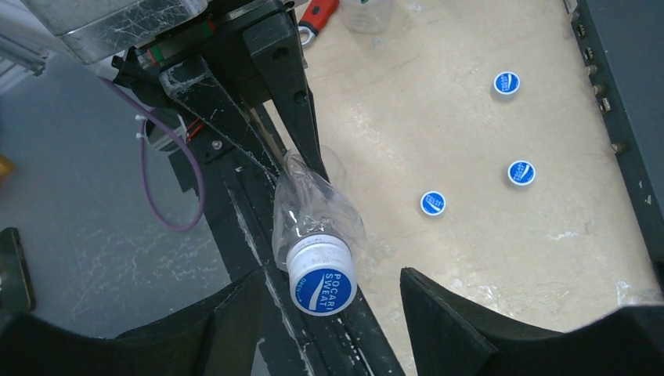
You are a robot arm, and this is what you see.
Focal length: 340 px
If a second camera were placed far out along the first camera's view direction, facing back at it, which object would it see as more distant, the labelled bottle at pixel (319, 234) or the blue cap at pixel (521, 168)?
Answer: The labelled bottle.
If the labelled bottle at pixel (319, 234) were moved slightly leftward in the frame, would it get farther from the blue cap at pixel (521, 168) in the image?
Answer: Yes.
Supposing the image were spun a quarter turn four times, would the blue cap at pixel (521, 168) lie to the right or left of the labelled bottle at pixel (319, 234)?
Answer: Right.
